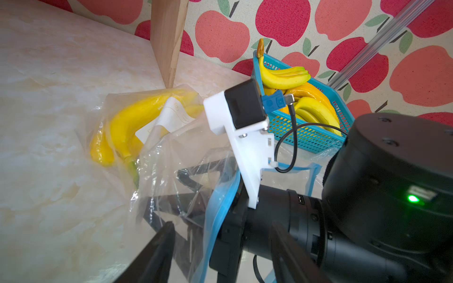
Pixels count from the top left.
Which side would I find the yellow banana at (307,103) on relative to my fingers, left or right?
Right, no doubt.

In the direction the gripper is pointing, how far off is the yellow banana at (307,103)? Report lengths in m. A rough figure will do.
Close to 0.38 m.

